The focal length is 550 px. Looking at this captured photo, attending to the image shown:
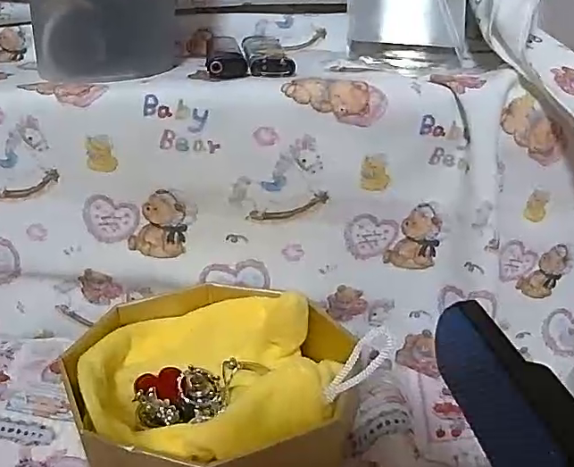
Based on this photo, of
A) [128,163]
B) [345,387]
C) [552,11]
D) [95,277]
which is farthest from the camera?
[552,11]

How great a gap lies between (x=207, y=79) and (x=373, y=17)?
10.8 centimetres

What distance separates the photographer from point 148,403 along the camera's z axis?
0.22m

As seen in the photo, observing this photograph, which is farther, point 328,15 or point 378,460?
point 328,15

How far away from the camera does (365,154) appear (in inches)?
10.26

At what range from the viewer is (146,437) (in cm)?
18.9

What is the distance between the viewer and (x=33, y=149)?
0.802 feet

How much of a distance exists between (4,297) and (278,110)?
0.607 ft

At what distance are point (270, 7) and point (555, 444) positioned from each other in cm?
34.0

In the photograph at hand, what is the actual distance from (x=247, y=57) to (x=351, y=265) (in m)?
0.12

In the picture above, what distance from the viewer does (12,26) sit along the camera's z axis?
0.32 meters

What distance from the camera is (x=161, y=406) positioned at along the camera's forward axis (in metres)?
0.22

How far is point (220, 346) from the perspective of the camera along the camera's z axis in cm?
26.5

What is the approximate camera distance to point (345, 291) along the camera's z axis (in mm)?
294

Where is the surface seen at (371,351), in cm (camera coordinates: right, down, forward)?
(3.4, 4.7, 21.4)

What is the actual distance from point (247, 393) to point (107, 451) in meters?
0.06

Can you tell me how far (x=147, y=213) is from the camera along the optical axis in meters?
0.27

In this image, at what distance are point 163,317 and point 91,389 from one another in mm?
74

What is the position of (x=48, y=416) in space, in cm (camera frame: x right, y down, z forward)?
(-11.1, 9.3, 23.8)

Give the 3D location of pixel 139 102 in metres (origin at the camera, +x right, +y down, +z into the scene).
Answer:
(-0.068, -0.060, 0.241)

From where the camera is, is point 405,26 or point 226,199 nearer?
point 226,199

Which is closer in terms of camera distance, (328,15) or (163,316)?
(163,316)

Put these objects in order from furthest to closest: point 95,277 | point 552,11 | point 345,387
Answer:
point 552,11 > point 95,277 > point 345,387
